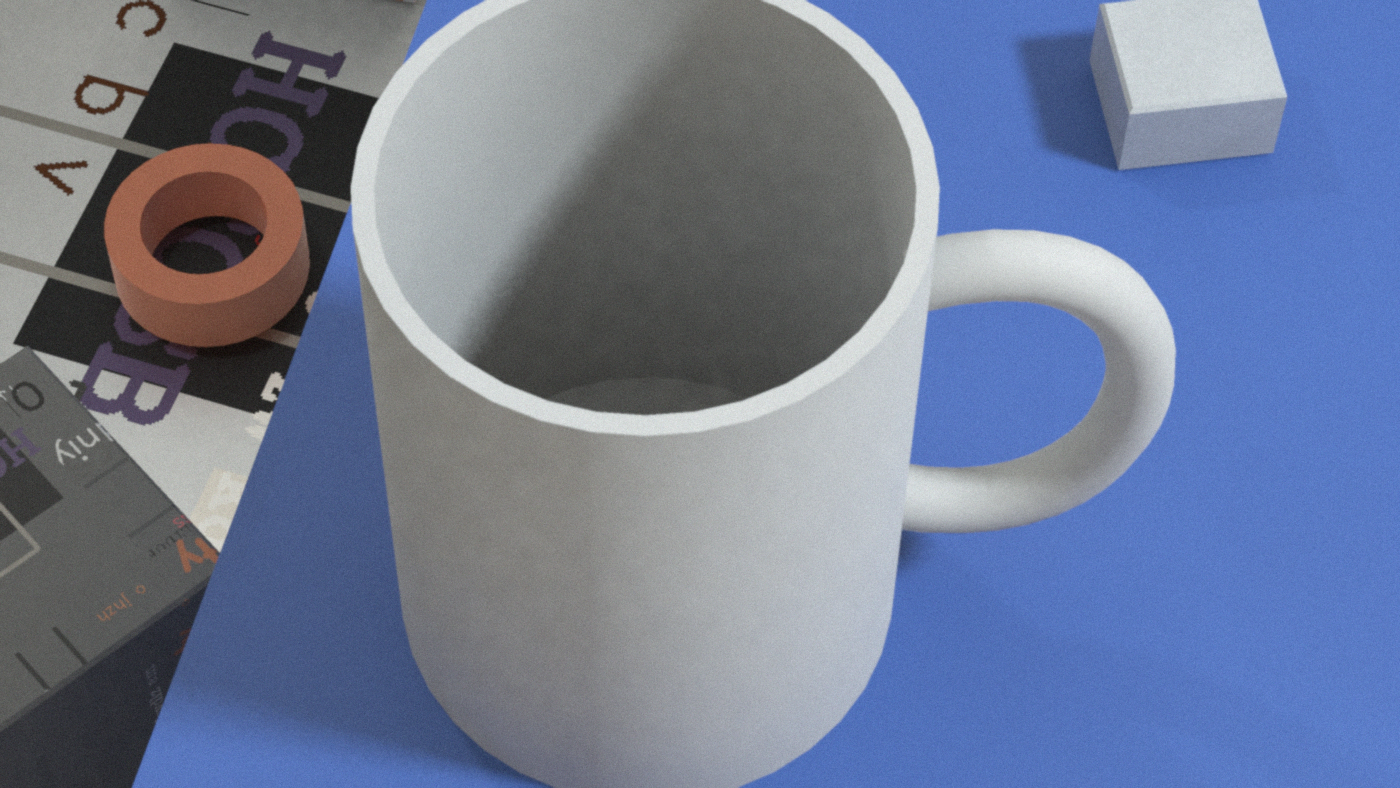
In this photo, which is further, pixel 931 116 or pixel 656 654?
pixel 931 116

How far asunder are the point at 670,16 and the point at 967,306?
108mm

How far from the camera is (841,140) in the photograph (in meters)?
0.47

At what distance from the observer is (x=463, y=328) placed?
0.51 metres

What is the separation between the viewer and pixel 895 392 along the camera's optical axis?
1.456ft

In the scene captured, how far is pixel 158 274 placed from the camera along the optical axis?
2.736ft

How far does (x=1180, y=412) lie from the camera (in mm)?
542

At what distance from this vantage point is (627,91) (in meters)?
0.48

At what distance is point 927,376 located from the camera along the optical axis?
0.55m

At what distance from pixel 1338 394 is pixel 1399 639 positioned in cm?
4.6

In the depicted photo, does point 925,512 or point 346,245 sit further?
point 346,245

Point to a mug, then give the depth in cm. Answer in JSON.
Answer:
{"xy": [671, 288], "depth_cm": 51.9}

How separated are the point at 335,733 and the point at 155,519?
7.8cm

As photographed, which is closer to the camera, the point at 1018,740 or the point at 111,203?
the point at 1018,740

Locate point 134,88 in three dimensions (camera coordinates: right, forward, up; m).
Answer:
(-0.150, 0.890, 0.081)

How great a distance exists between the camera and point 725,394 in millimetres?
539

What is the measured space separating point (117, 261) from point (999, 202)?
0.33 meters

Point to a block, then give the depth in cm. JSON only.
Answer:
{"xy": [1186, 80], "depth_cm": 55.9}

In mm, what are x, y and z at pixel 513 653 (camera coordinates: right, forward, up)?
(-26, 474, -37)
